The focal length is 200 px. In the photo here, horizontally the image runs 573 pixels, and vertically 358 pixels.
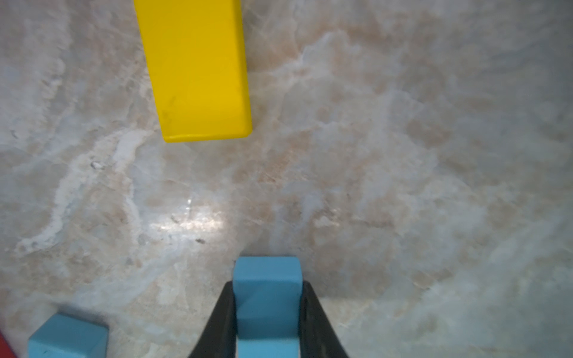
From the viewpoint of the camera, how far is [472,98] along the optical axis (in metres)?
0.075

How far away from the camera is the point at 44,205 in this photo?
0.092 m

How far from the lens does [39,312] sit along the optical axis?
0.364 ft

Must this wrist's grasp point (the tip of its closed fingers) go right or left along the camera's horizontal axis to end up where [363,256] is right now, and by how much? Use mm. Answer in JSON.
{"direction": "right", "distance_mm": 42}

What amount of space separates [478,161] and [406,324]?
0.084 meters

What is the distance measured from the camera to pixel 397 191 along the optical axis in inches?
3.39

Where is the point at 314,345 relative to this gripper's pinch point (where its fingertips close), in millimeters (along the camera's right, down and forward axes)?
(13, 1, -28)

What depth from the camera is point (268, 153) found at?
3.25 inches

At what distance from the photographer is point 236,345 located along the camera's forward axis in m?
0.083

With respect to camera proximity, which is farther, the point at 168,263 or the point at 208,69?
the point at 168,263

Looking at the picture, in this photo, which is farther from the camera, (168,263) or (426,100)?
(168,263)

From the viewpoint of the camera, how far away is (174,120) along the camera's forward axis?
66 mm

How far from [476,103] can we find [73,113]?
6.19 inches

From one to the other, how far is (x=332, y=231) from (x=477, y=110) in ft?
0.233

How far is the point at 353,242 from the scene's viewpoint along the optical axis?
94 mm

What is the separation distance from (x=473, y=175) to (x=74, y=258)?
18.7 centimetres

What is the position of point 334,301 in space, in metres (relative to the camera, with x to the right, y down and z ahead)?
(0.031, 0.059, 0.104)

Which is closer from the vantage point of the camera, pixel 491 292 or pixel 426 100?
pixel 426 100

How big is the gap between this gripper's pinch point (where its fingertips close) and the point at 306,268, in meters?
0.018

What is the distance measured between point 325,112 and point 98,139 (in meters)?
0.093

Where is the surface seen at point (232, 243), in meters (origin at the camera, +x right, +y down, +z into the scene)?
(-0.020, 0.028, 0.095)

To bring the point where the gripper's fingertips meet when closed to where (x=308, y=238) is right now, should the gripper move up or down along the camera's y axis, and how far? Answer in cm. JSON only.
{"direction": "up", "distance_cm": 2.5}

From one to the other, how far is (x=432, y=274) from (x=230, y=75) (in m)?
0.122

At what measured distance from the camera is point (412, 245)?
9.3 centimetres

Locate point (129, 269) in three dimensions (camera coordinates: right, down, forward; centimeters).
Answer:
(-7.2, 4.2, 10.1)
